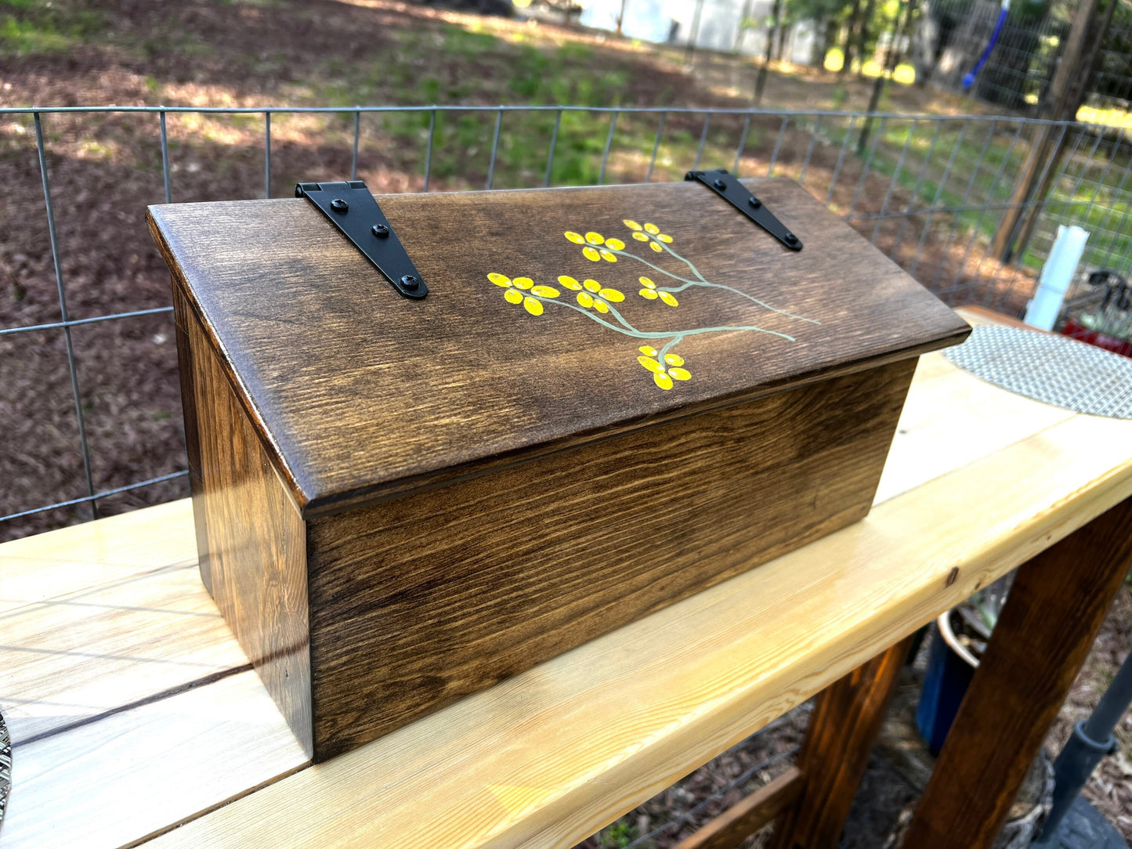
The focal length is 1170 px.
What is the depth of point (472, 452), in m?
0.524
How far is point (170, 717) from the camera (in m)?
0.578
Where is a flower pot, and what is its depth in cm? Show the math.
Position in the image: (943, 684)
Opposite edges: (931, 753), (951, 612)
Apparent size = sqrt((951 - 931)**2 + (753 - 612)**2) = 142 px
Actual size ~ 16.1 cm
Depth = focal length * actual size / apparent size = 1170 * 16.1 / 142 = 132.7 cm
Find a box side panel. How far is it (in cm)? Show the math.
Position in the image: (576, 544)
Opposite edges: (313, 653), (902, 404)
Apparent size = sqrt((902 - 313)**2 + (653 - 404)**2) = 639 px
Actual size ~ 33.0 cm
Depth = focal length * actual size / apparent size = 1170 * 33.0 / 639 = 60.4 cm
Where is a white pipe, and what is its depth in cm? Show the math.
Position in the image: (1056, 277)
Opposite edges: (1036, 326), (1076, 226)
Apparent size = sqrt((1076 - 1036)**2 + (326 - 226)**2) = 108 px
Actual size ~ 11.1 cm
Depth = focal length * actual size / apparent size = 1170 * 11.1 / 108 = 120.2 cm
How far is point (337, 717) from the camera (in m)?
0.561
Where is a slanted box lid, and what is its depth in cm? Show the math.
Position in the image: (529, 320)
Opposite edges: (218, 343), (942, 304)
Apparent size = sqrt((942 - 218)**2 + (343 - 304)**2) = 725 px
Actual size ~ 36.8 cm
Depth = focal length * actual size / apparent size = 1170 * 36.8 / 725 = 59.4 cm
